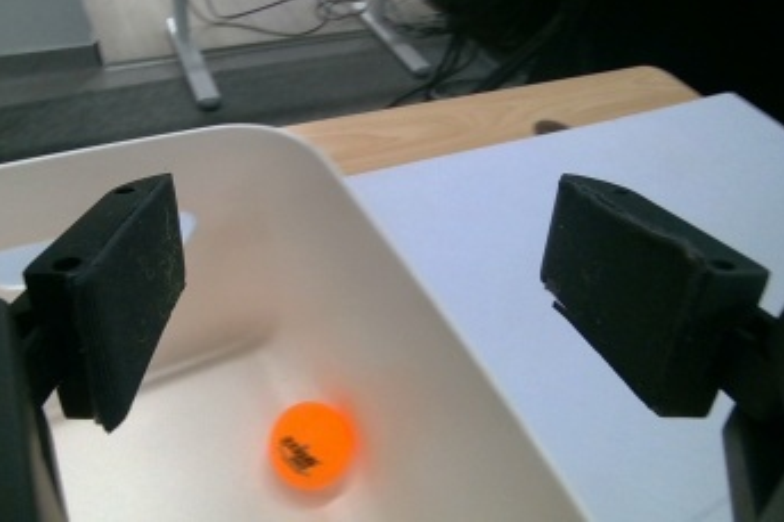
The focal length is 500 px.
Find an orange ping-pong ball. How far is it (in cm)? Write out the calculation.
Position in the image: (311, 445)
Opposite edges: (270, 447), (356, 447)
Span in the image = 356 − 270 = 86 px
Real span ≈ 4.2 cm
Depth = focal length × real span / span in the image = 500 × 4.2 / 86 = 24.4 cm
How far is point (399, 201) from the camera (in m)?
0.397
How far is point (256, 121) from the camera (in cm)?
157.0
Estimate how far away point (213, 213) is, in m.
0.219
